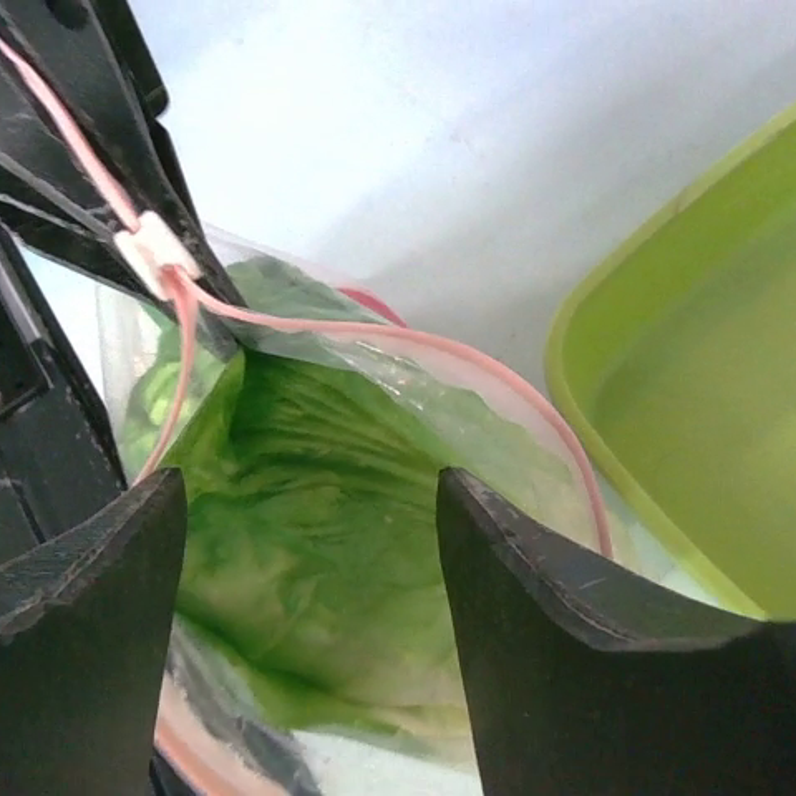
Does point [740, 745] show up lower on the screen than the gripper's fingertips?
yes
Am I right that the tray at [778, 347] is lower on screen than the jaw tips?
no
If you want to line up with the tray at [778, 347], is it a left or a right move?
right
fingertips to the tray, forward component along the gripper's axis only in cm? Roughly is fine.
approximately 20cm
